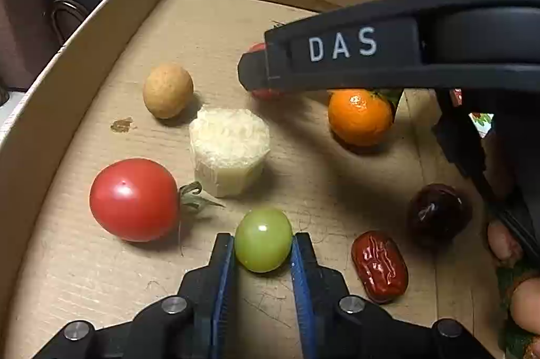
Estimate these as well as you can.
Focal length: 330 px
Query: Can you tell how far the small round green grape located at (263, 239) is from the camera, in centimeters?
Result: 11 centimeters.
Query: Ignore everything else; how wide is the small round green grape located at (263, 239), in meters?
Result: 0.02 meters.
